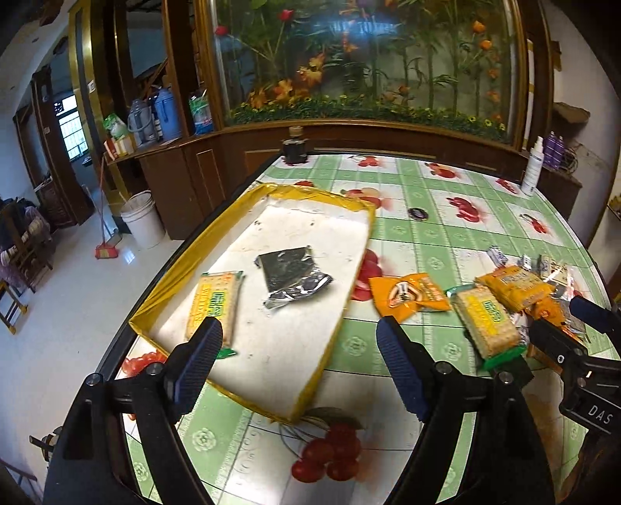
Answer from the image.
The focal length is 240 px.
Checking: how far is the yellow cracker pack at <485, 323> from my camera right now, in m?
approximately 0.174 m
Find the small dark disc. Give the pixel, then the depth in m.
<418, 213>, 0.361 m
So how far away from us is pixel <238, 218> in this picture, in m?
approximately 0.339 m
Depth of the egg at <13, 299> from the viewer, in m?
There isn't an egg in this view.
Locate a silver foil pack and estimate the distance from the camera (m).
<291, 278>, 0.245 m
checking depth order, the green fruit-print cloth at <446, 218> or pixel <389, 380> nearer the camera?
pixel <389, 380>
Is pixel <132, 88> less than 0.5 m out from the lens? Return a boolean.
false
